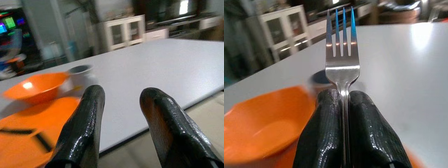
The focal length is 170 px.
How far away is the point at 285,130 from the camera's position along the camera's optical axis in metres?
0.318

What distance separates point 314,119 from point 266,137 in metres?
0.281

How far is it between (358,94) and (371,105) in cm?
1.5

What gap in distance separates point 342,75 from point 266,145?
23.9cm

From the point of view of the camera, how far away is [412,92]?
37.4 cm

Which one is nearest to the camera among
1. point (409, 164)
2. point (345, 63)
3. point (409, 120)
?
point (409, 164)

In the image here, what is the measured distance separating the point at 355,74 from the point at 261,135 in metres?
0.272

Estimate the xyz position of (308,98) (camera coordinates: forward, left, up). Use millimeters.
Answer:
(331, 54, -28)

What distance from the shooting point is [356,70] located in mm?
123

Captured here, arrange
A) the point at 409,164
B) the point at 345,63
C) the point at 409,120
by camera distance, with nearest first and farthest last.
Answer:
the point at 409,164, the point at 345,63, the point at 409,120

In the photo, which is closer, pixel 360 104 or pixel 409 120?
pixel 360 104

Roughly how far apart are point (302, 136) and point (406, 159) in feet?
0.135

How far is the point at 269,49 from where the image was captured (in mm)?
893

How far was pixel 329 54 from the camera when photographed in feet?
0.455

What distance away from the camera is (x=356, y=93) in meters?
0.093

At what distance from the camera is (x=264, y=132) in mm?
325

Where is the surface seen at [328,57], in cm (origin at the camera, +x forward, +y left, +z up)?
(13.7, 0.6, 2.1)

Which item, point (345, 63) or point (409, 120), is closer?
point (345, 63)

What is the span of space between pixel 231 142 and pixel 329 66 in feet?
0.793

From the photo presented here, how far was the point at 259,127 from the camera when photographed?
332mm

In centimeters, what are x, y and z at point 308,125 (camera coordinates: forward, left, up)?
(7.1, 1.1, -1.7)

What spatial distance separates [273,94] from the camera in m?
0.367
